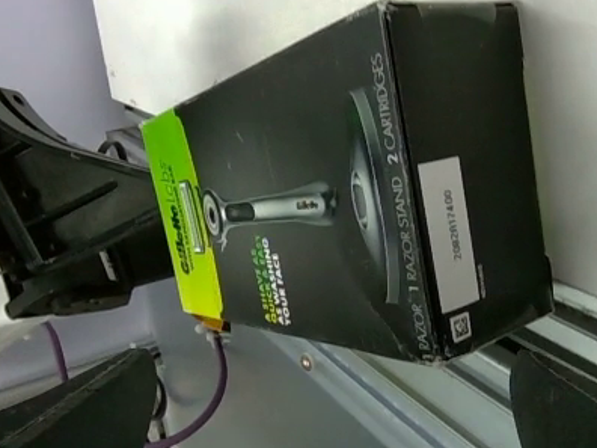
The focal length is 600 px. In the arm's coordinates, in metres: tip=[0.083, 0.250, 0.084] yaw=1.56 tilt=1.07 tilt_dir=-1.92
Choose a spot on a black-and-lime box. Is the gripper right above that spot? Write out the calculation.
Black-and-lime box: at (347, 190)
Where the gripper would land: (445, 309)
Error right in the picture ≈ -0.036 m
Error up in the picture ≈ 0.024 m
Picture right, in the arm's axes = (cos(yaw), sin(yaw)) = (cos(1.56), sin(1.56)) = (0.011, 1.000)
Picture up, in the arm's axes = (-sin(yaw), cos(yaw)) = (-1.000, 0.011)
Move = error right * picture right + error up * picture up = -0.036 * (0.011, 1.000) + 0.024 * (-1.000, 0.011) = (-0.024, -0.036) m
New position = tip + move = (0.083, 0.250) + (-0.024, -0.036) = (0.059, 0.214) m
Length of the move = sqrt((-0.024)^2 + (-0.036)^2) = 0.043 m
Lined up (within 0.02 m)? 0.043 >= 0.02, so no
